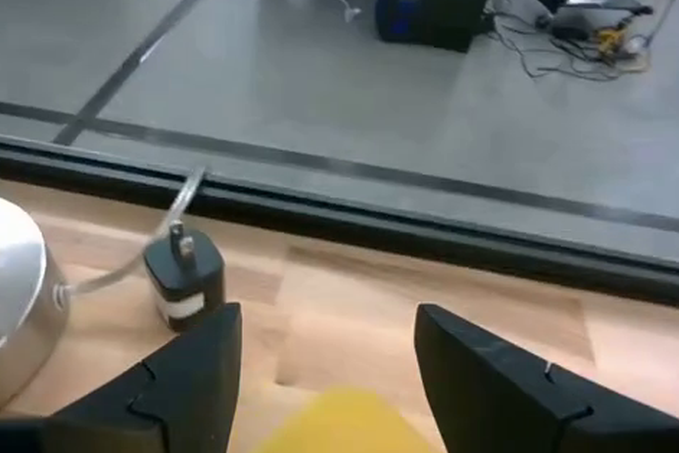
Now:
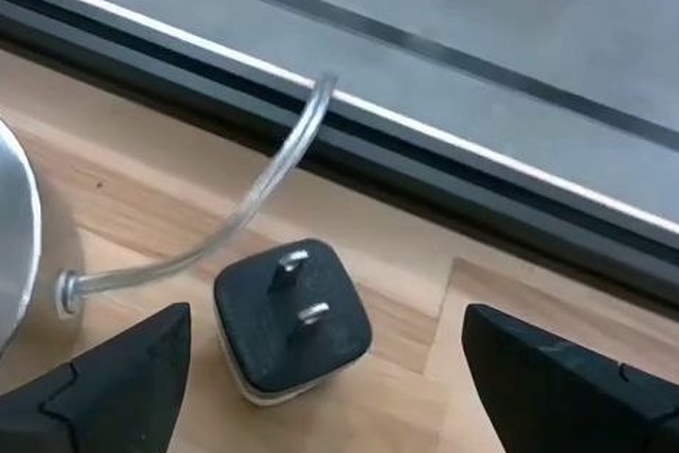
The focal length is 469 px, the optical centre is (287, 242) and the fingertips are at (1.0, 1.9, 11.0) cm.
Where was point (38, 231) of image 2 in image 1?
[44, 263]
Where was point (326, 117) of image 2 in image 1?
[202, 182]
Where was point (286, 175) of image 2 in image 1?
[182, 215]
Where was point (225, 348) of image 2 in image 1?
[153, 286]
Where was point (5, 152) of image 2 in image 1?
[28, 225]
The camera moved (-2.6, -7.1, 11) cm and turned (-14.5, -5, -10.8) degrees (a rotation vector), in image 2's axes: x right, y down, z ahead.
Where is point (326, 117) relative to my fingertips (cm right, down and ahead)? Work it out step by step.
Match in image 1: (202, 182)
Lens distortion: small
Without the rotation = (202, 182) rotated by (14.5, 5, 10.8) degrees = (264, 44)
Shift in y = 44 - 117 = -73 px
Pixels from centre = 44 - 242 = -198 px
Depth = (focal length * move down - pixels from centre * move ahead) / shift = (469 * (-7.1) - (-198) * 11) / (-73) = (-3329.9 - (-2178)) / (-73) = -1151.9 / (-73) = 15.8 cm
Right of the camera = (x - centre x) * depth / focal length = (326 - 287) * 15.8 / 469 = 1.3 cm
Down from the camera = (y - centre y) * depth / focal length = (117 - 242) * 15.8 / 469 = -4.2 cm
From the fingertips = (right, down, depth) - fingertips = (1.3, -4.2, 15.8) - (1.0, 1.9, 11.0) = (0.3, -6.1, 4.8) cm
If I closed now, would that point be between the fingertips? no
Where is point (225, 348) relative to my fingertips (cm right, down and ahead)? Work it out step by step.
Match in image 1: (153, 286)
Lens distortion: small
Without the rotation = (153, 286) rotated by (14.5, 5, 10.8) degrees = (200, 145)
Shift in y = 145 - 348 = -203 px
Pixels from centre = 145 - 242 = -97 px
Depth = (focal length * move down - pixels from centre * move ahead) / shift = (469 * (-7.1) - (-97) * 11) / (-203) = (-3329.9 - (-1067)) / (-203) = -2262.9 / (-203) = 11.1 cm
Right of the camera = (x - centre x) * depth / focal length = (225 - 287) * 11.1 / 469 = -1.5 cm
Down from the camera = (y - centre y) * depth / focal length = (348 - 242) * 11.1 / 469 = 2.5 cm
From the fingertips = (right, down, depth) - fingertips = (-1.5, 2.5, 11.1) - (1.0, 1.9, 11.0) = (-2.5, 0.6, 0.1) cm
If I closed now, would that point be between the fingertips? maybe
